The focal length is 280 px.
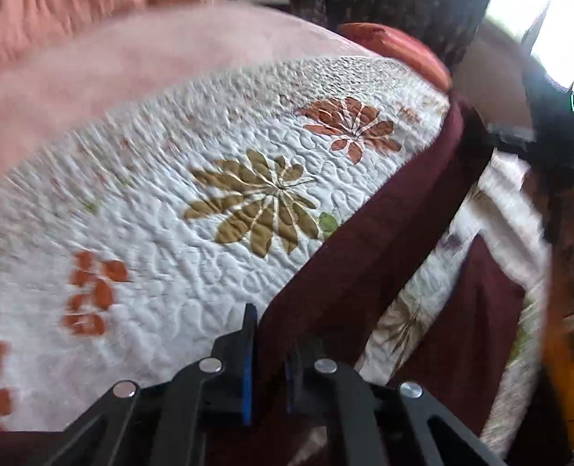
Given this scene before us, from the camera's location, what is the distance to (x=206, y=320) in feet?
0.69

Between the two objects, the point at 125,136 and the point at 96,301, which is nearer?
the point at 96,301

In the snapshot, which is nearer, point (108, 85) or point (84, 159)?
point (84, 159)

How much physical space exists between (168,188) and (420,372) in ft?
1.16

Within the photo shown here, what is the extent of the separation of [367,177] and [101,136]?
368mm

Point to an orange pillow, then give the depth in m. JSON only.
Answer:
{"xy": [400, 49], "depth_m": 1.079}

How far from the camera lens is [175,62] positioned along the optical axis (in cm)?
46.5

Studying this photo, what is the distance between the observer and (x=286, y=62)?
21.12 inches

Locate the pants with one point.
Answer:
(378, 230)

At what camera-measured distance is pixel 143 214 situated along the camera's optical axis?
25.2 centimetres

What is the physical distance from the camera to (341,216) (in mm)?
306

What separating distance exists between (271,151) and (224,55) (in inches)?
13.92

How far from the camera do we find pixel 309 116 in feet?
1.35

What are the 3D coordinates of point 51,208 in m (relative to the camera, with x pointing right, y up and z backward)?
(-0.265, 0.032, -0.231)

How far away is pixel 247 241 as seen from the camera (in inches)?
10.30

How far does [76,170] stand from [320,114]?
1.212ft

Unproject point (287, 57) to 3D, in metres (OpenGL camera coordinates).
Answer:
(0.008, 0.419, -0.568)

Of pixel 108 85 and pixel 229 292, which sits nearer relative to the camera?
pixel 229 292

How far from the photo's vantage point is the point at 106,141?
0.30m
